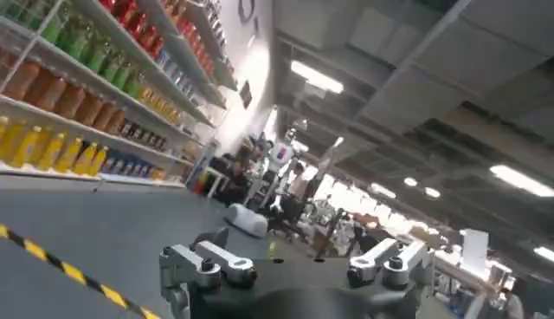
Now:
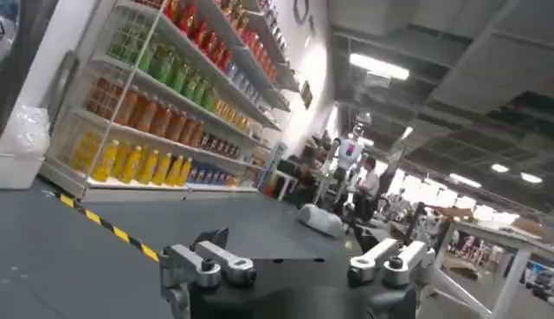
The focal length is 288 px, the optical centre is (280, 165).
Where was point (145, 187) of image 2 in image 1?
[43, 174]
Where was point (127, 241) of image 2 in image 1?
[5, 237]
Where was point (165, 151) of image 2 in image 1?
[74, 135]
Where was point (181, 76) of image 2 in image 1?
[100, 55]
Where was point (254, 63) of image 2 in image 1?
[189, 54]
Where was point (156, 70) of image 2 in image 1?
[67, 44]
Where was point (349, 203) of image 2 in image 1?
[275, 205]
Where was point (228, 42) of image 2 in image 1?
[161, 28]
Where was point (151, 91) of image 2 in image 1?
[59, 66]
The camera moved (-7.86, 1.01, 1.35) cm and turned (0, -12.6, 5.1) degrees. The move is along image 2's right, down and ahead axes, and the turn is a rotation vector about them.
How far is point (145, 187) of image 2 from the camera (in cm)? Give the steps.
Same point in image 1: (43, 174)
Lens distortion: small
Without the rotation = (43, 174) rotated by (0, 12.6, -5.1) degrees = (136, 188)
Parallax in x = 136 - 145 = -9 px, too small to triangulate
Depth by eye: about 185.3 cm
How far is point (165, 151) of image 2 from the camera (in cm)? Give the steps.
Same point in image 1: (74, 135)
Lens distortion: small
Without the rotation = (74, 135) rotated by (0, 12.6, -5.1) degrees = (156, 152)
Parallax in x = 156 - 165 = -9 px, too small to triangulate
Depth by eye: about 204.5 cm
